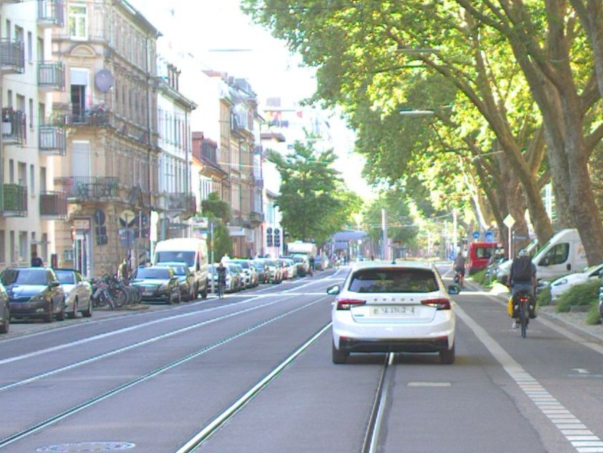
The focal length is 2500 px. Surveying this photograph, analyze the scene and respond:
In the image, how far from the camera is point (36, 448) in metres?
20.1

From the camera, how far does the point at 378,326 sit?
33.7 meters

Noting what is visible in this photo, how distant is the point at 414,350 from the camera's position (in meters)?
33.9

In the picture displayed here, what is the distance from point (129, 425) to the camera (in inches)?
890

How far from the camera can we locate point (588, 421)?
22.7 m

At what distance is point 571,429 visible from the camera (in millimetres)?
21673

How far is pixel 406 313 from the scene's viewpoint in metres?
33.5

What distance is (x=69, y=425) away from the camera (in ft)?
74.8
